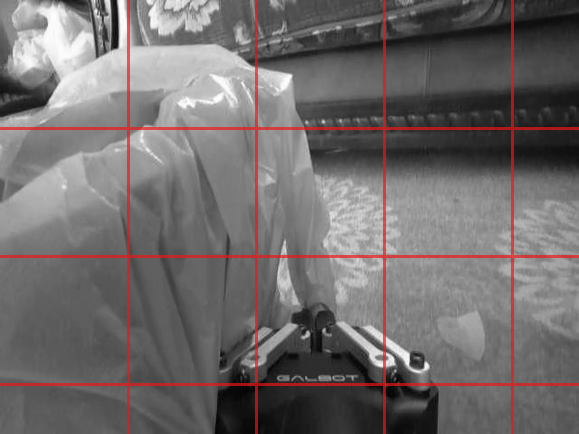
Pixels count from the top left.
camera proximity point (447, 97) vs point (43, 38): point (447, 97)
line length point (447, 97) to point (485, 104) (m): 0.070
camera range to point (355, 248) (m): 0.533
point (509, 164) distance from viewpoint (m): 0.695
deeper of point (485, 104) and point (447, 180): point (447, 180)
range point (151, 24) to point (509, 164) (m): 0.868
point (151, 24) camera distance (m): 0.661
